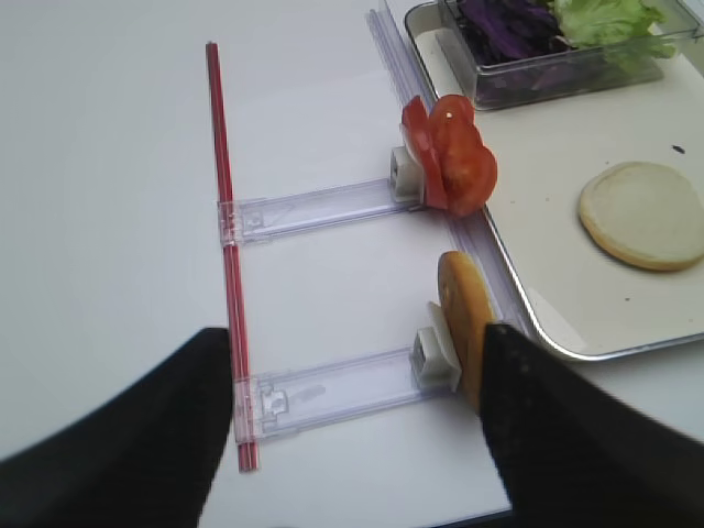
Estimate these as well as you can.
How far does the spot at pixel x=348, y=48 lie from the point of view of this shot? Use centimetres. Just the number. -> 51.9
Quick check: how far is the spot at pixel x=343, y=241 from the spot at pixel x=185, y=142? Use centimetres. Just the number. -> 17.0
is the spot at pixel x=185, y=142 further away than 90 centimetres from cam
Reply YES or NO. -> NO
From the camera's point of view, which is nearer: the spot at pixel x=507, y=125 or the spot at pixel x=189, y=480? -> spot at pixel x=189, y=480
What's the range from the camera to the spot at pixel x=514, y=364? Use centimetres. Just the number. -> 9.8
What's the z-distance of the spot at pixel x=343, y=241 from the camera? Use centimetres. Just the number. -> 39.6
